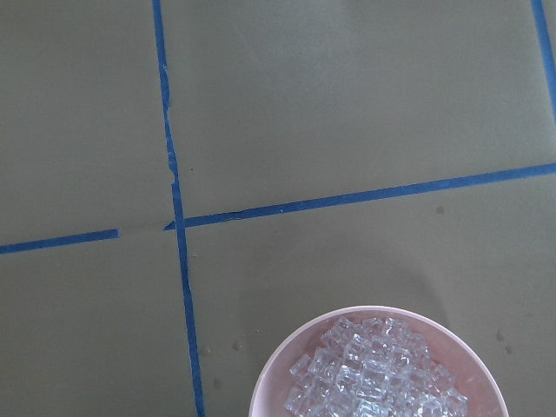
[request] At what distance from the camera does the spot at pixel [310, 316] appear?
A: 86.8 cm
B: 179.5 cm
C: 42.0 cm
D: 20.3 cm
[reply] C
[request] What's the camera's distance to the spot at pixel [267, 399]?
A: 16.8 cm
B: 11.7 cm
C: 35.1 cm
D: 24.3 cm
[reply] C
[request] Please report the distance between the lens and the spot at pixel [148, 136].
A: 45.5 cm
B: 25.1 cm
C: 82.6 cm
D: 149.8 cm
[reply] A
